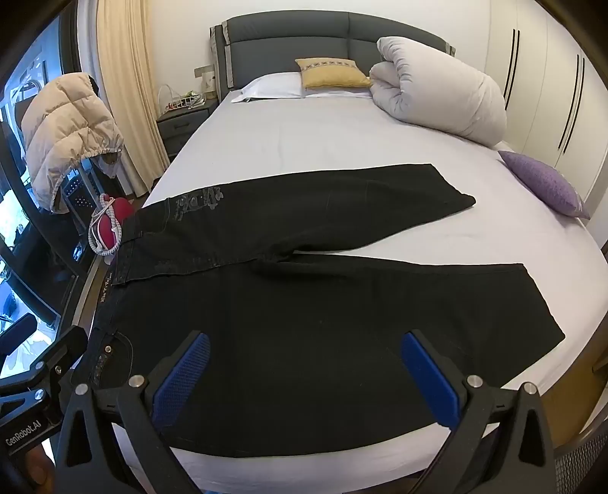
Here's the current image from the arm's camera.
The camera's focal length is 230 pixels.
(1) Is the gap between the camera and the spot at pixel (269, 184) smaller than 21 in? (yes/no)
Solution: yes
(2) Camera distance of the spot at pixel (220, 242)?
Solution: 12.7 in
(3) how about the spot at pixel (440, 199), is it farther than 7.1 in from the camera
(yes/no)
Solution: yes
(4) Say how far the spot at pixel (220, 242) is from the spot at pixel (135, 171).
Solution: 60.0 in
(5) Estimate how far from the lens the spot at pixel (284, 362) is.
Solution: 8.8 in
